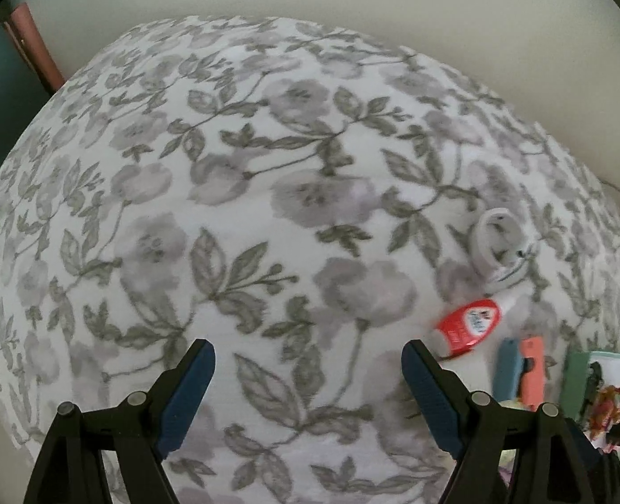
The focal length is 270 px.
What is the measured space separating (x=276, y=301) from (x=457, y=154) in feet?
0.680

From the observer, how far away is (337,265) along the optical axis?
7.14 inches

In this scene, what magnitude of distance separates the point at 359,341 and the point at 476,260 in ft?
0.355

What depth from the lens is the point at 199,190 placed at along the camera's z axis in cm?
19.9

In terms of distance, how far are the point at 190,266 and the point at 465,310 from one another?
0.190 metres

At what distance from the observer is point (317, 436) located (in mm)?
144

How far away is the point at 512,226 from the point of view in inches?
7.29

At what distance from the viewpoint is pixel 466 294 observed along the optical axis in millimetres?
176

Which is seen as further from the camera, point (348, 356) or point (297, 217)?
point (297, 217)

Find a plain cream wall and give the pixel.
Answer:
(397, 9)

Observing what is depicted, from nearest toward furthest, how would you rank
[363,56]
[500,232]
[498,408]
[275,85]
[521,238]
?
[498,408] → [521,238] → [500,232] → [275,85] → [363,56]

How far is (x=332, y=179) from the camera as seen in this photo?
0.201 m

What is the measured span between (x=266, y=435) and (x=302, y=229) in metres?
0.140

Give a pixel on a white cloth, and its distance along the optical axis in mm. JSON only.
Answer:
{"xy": [263, 187], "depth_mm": 199}

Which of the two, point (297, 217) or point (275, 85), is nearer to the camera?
point (297, 217)

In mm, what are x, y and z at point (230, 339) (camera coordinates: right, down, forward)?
(-51, 55, 163)

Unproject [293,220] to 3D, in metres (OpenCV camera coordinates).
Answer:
(-0.012, -0.022, 0.191)

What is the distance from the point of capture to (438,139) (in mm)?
223

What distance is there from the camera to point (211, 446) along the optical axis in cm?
13.7
